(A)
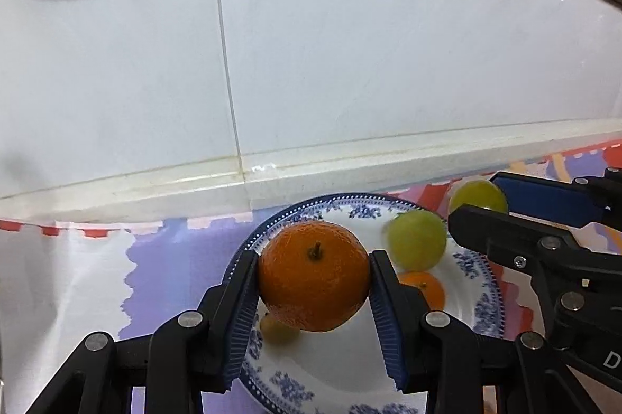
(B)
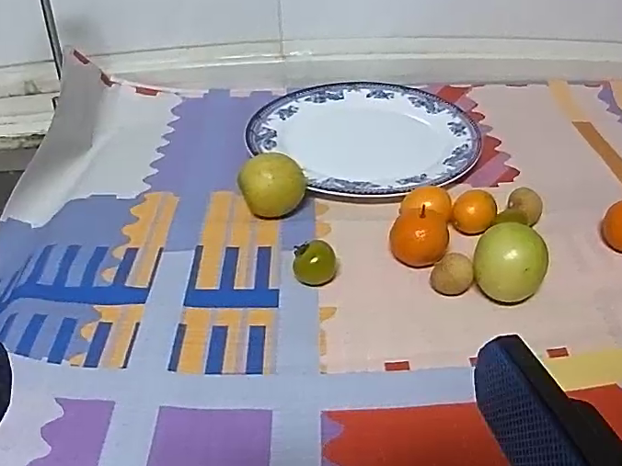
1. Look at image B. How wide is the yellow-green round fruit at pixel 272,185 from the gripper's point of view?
4.8 cm.
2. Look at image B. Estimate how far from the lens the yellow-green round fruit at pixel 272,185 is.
41.0 cm.
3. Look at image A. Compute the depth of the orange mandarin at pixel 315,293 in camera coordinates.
9.0 cm.
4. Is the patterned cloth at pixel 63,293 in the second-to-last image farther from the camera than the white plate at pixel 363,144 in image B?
No.
